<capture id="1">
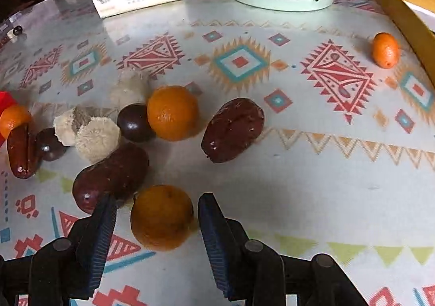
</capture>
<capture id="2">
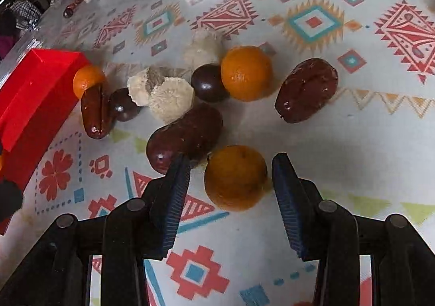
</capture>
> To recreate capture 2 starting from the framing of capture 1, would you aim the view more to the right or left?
Left
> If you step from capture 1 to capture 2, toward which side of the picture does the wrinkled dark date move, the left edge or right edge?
Right edge
